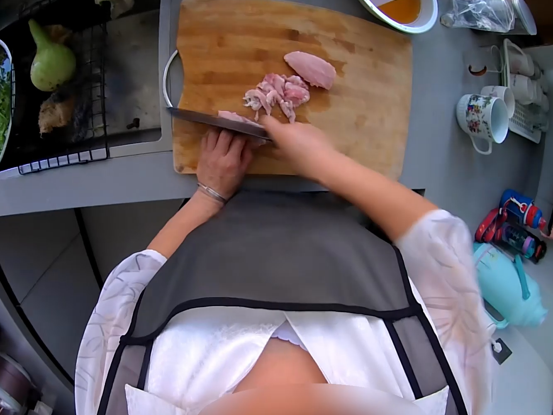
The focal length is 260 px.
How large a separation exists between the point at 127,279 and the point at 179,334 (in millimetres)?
130

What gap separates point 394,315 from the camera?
17.8 cm

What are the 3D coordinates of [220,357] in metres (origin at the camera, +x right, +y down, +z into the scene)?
(-0.036, 0.101, 0.146)

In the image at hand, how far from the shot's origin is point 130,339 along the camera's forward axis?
167mm

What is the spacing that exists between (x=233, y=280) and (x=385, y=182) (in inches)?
9.00

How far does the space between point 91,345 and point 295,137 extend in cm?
34.1

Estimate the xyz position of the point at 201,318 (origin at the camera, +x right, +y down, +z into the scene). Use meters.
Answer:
(-0.055, 0.083, 0.172)

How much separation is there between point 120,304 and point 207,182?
232 millimetres

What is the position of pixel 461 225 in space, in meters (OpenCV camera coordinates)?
(0.233, 0.020, 0.255)

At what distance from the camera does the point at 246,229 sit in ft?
0.83

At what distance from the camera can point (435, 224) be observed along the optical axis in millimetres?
244

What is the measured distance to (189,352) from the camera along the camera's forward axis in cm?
15.4

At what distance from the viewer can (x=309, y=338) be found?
0.16m

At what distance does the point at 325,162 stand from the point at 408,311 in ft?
0.67

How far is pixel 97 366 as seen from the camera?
0.486ft

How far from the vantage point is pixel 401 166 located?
0.49 meters

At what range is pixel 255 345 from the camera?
153 mm
